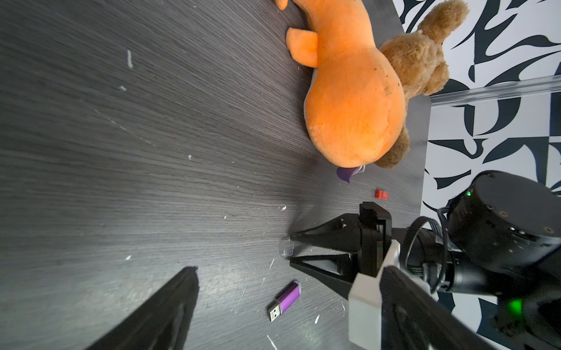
In its own frame, the gripper should go toward the purple usb drive by 0.006 m to the right and 0.137 m down.
The distance between the camera and the purple usb drive comes out to 0.227 m.
